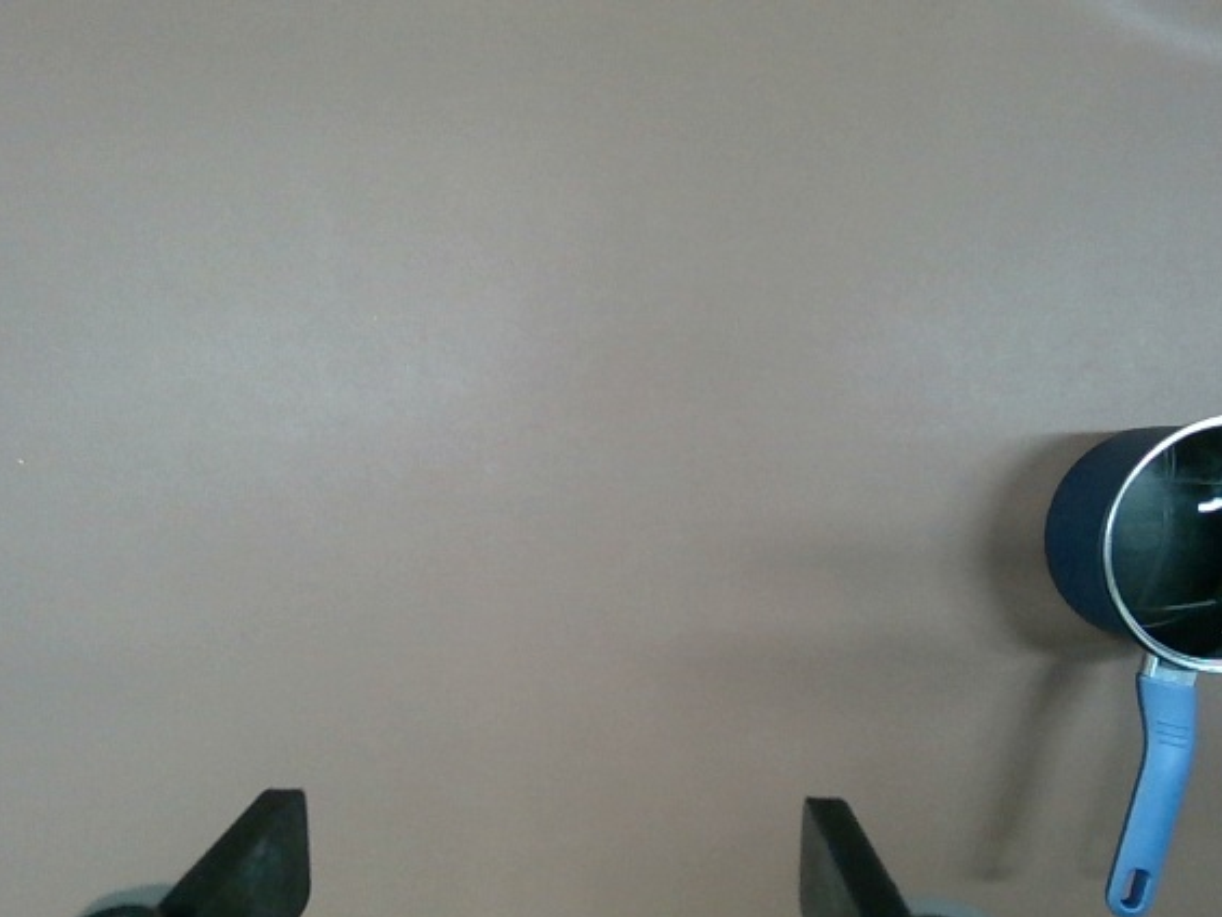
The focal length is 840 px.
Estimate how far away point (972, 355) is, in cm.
61.9
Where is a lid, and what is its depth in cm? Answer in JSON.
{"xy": [1199, 530], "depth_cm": 56.7}
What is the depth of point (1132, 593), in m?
0.580
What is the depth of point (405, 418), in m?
0.621
